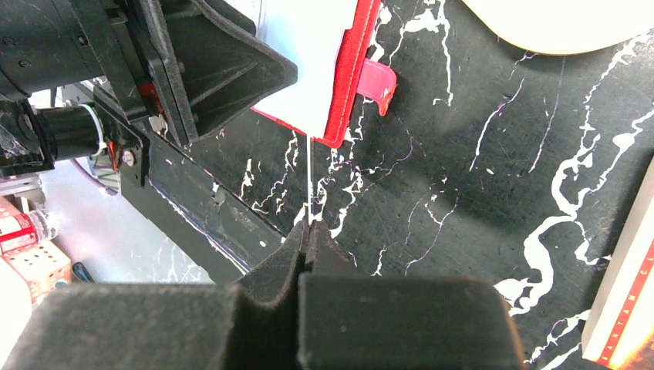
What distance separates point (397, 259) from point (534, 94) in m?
0.131

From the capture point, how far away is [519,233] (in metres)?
0.185

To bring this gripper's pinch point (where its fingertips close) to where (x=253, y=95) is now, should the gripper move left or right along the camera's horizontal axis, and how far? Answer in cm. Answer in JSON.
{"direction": "left", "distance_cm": 3.6}

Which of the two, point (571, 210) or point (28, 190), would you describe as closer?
point (571, 210)

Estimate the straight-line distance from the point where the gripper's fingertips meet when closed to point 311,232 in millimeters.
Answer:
25

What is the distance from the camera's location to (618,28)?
11.0 cm

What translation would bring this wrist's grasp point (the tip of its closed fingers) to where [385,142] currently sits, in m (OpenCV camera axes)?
(0.045, -0.047, 0.066)

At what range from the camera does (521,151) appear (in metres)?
0.174

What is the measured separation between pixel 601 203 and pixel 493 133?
60 millimetres

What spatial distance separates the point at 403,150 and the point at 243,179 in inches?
6.14

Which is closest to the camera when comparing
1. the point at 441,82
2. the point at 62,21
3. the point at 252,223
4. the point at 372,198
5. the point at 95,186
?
the point at 62,21

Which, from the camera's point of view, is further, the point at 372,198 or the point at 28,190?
the point at 28,190

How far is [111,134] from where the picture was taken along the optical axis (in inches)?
16.26

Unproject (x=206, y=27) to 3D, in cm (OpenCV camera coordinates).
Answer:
(-5.7, -7.6, 15.6)

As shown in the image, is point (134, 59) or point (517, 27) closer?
point (517, 27)

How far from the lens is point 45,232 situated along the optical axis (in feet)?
2.121

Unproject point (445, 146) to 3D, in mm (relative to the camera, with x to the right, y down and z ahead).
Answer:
(69, -25, 195)

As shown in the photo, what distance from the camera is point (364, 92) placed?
0.694 feet

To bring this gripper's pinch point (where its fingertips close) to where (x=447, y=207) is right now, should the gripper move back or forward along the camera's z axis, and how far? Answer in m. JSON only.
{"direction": "forward", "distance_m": 0.055}

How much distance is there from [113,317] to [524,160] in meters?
0.191

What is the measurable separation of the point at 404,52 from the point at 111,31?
0.146 m

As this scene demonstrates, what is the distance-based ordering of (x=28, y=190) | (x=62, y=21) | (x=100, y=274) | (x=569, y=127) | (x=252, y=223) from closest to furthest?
(x=62, y=21) < (x=569, y=127) < (x=252, y=223) < (x=100, y=274) < (x=28, y=190)

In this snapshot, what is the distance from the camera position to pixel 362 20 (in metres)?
0.196

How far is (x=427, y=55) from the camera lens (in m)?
0.187

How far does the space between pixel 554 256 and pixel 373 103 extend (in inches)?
5.28

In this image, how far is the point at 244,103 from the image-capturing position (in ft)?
0.644

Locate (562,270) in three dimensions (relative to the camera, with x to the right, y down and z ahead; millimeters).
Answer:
(126, 44, 178)
